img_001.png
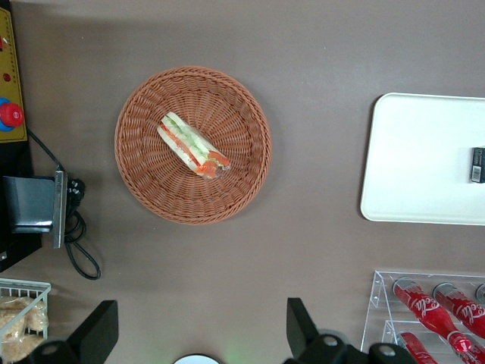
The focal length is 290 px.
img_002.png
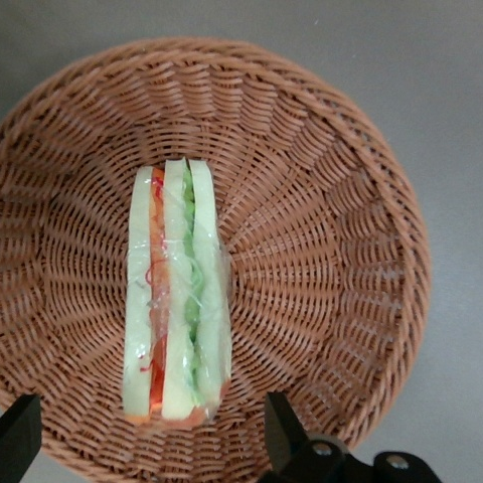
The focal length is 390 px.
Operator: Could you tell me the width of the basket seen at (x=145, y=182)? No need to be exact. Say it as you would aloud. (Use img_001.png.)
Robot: twenty-nine centimetres
